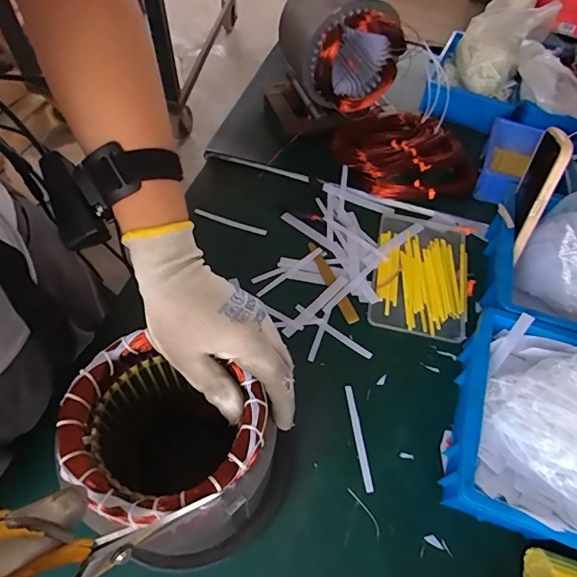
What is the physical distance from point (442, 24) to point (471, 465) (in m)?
1.139

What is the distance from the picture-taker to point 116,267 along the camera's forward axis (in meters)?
0.628

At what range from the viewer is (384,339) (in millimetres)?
526

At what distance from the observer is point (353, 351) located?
1.701 ft

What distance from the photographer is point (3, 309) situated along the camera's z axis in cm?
31.6

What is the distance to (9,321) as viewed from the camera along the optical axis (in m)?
0.324

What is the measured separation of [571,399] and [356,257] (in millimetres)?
291

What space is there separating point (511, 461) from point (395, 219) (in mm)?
353

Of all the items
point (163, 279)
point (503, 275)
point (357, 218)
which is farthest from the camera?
point (357, 218)

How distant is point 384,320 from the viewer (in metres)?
0.541

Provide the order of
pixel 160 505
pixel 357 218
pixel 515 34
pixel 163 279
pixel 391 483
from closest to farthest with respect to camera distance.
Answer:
pixel 160 505 → pixel 163 279 → pixel 391 483 → pixel 357 218 → pixel 515 34

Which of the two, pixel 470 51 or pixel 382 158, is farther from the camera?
pixel 470 51

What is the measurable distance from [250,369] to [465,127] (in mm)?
660

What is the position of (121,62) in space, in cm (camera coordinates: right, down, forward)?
(-11.4, -15.4, 29.8)

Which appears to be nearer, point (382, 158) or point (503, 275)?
point (503, 275)

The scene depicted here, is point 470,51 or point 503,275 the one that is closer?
point 503,275

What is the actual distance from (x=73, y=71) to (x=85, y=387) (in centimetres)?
21.4

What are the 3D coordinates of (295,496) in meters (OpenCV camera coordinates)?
(0.007, 0.205, 0.429)

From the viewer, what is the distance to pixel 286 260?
0.584m

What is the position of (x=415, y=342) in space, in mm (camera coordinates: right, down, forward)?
(153, 65, 528)

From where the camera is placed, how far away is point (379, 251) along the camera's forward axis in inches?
23.28

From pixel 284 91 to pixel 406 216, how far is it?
0.303 metres

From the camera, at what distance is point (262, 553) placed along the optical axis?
0.406 meters
